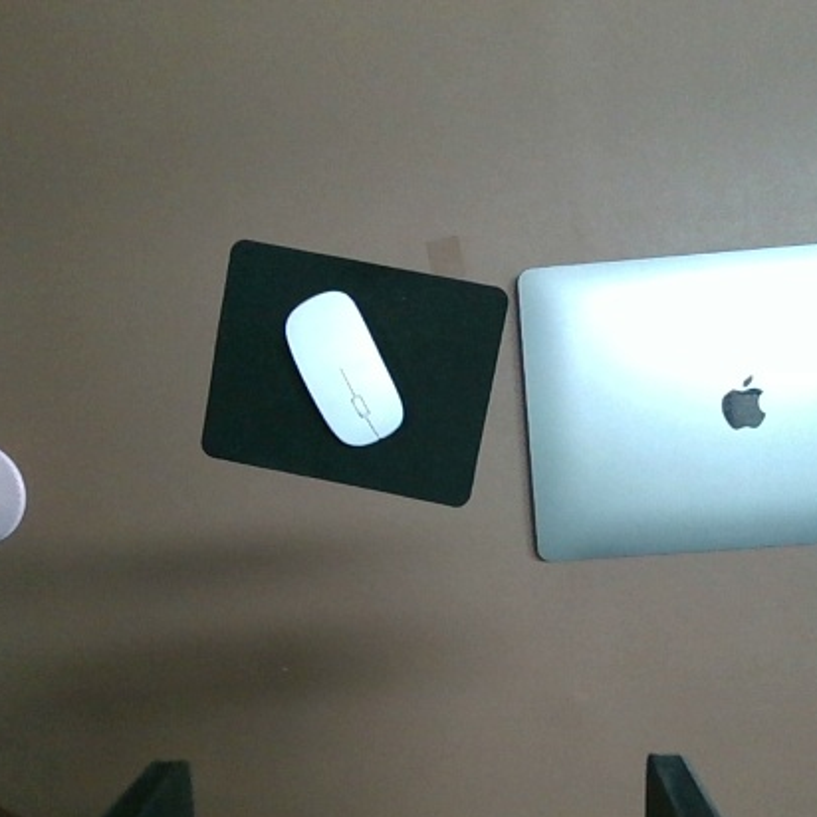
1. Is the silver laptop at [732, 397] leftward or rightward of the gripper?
Right.
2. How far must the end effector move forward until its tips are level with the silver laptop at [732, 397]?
15.3 inches.
